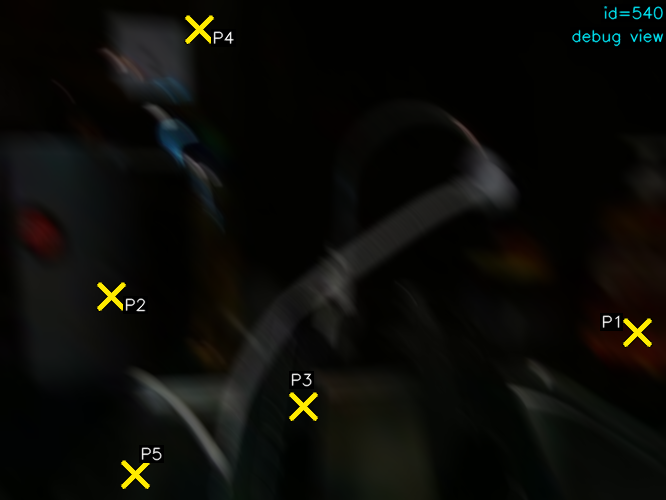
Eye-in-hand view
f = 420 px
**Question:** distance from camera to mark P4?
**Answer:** 0.518 meters.

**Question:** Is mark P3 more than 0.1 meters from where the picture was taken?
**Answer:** No.

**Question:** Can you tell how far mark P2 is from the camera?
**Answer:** 0.429 meters.

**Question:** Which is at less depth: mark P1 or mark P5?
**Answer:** Mark P5.

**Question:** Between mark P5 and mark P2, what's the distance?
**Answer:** 0.171 meters.

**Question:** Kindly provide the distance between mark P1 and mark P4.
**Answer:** 0.647 meters.

